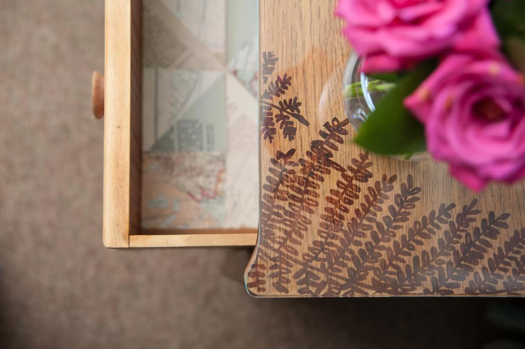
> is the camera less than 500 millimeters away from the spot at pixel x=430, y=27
Yes.
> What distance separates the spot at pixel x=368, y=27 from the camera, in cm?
29.4
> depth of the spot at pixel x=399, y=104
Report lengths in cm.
31.2
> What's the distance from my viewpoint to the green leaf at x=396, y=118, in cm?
31.4
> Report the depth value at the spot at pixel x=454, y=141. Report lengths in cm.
27.4
